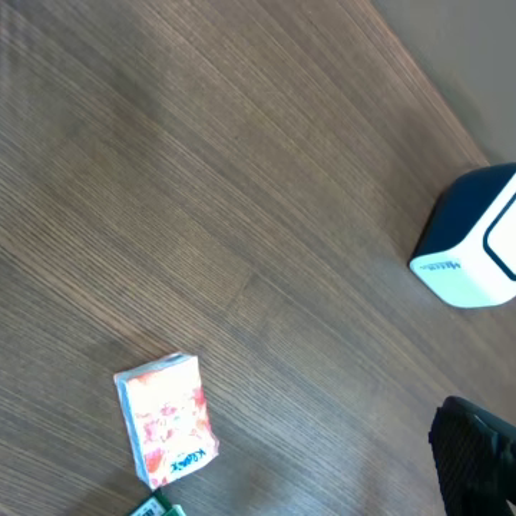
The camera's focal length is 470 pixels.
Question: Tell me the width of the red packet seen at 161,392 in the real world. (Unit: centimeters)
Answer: about 5.2 centimeters

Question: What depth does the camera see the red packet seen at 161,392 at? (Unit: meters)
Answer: about 0.292 meters

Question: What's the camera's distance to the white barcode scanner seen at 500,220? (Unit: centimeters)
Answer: about 39.2 centimeters

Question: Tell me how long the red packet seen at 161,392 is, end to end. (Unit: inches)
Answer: about 2.9 inches

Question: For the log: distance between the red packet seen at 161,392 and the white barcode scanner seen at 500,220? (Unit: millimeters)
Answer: about 318 millimeters

